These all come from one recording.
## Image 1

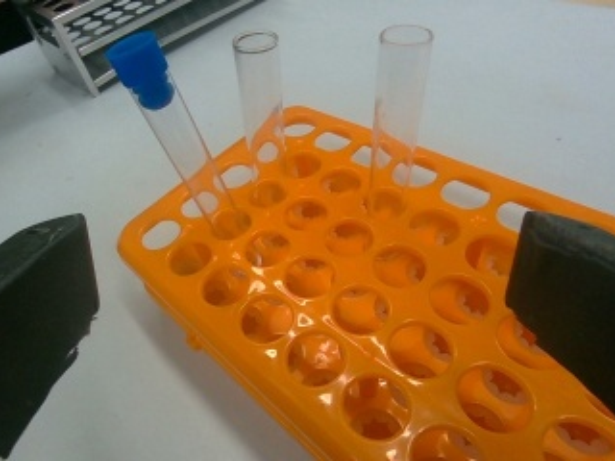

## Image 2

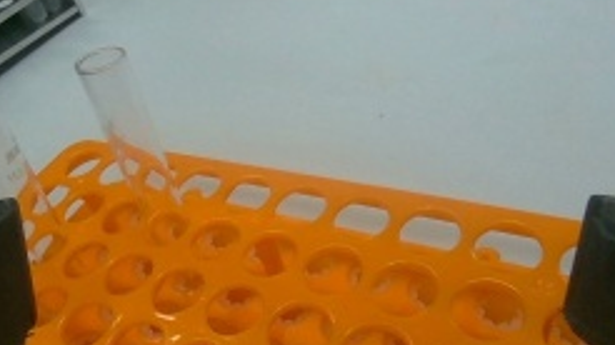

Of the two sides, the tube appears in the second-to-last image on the right.
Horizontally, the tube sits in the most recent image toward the left.
